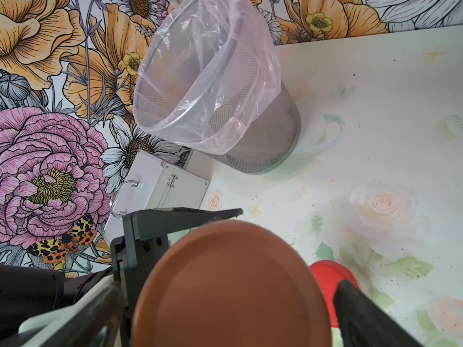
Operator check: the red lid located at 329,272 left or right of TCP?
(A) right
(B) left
A
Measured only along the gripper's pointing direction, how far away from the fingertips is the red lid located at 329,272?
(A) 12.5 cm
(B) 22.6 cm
A
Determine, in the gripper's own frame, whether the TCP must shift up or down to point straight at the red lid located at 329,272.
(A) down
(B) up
A
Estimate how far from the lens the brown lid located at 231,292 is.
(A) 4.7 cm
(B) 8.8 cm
B
